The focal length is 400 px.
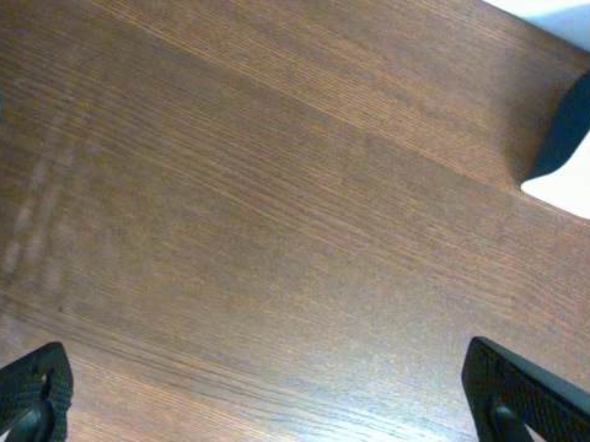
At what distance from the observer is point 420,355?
1.226 ft

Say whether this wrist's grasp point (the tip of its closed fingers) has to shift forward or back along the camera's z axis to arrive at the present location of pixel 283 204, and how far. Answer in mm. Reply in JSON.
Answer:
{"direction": "forward", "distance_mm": 257}

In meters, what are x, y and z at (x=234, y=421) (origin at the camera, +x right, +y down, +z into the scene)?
(-0.055, 0.180, 0.353)

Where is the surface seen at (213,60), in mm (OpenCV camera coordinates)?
(-71, -138, 339)

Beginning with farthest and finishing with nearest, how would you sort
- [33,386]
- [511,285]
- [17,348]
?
[511,285]
[17,348]
[33,386]

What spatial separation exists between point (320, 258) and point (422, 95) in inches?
6.79

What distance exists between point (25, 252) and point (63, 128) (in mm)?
110

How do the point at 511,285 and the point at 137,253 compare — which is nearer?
the point at 137,253

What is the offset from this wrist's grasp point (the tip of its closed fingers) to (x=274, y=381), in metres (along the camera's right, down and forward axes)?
(-0.012, 0.110, 0.262)

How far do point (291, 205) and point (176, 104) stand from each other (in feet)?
0.433

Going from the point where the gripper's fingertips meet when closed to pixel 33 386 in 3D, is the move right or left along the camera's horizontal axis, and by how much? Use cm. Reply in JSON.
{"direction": "left", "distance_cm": 4.7}

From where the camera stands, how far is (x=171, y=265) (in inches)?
13.41

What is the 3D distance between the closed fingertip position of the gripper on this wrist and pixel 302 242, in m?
0.261

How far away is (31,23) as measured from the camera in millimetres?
318

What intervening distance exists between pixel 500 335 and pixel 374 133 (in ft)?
0.734

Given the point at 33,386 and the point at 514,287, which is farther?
the point at 514,287

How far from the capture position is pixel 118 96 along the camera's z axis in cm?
32.9

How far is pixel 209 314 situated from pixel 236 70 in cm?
21.4

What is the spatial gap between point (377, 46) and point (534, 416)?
13.50 inches

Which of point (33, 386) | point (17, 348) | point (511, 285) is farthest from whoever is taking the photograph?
point (511, 285)

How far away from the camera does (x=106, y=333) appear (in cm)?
33.5

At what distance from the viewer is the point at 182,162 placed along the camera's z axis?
339 mm

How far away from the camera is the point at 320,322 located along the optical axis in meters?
0.360

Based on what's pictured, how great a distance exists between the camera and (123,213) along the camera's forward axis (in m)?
0.333

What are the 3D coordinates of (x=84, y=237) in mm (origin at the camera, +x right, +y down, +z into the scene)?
(-180, 14, 330)

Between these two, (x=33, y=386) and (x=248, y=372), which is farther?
(x=248, y=372)

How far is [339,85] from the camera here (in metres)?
0.354
